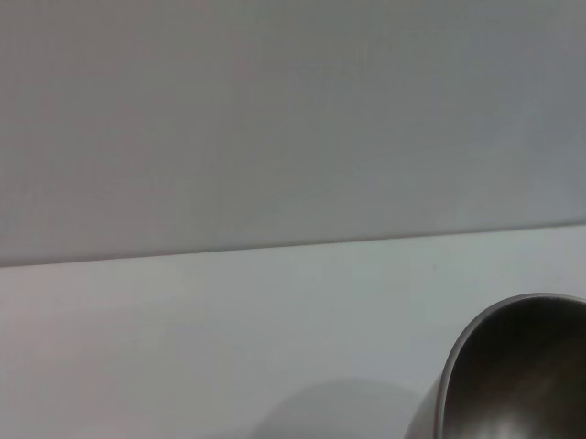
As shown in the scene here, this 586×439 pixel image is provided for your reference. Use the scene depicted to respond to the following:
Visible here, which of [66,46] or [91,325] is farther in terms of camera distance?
[91,325]

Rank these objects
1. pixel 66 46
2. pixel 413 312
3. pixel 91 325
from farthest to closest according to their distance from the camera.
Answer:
pixel 413 312 → pixel 91 325 → pixel 66 46

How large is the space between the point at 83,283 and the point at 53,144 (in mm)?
102

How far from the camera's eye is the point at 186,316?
373 mm

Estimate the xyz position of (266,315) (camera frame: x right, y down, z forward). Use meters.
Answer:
(-0.014, 0.066, 0.394)

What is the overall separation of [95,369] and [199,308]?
79mm

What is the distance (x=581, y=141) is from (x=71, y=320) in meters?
0.411

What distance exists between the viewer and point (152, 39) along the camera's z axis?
0.286 metres

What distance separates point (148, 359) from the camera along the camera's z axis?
0.342m

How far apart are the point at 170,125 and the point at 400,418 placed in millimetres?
233

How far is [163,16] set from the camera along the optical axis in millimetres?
280

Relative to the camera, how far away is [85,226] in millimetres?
362

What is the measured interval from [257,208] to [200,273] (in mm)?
63

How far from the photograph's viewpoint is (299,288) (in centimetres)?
42.1

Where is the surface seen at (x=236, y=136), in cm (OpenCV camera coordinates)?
(-3.1, -5.3, 34.6)

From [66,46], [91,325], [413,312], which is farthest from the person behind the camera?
[413,312]

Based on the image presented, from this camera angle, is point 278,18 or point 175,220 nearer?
point 278,18

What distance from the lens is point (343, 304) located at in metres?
0.422

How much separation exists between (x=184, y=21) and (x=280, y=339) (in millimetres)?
212

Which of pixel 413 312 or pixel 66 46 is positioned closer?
pixel 66 46

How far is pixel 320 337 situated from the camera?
39.2cm

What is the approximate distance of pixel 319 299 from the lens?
41.8 cm

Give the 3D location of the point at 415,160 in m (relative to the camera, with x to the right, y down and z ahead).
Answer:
(0.095, -0.046, 0.414)
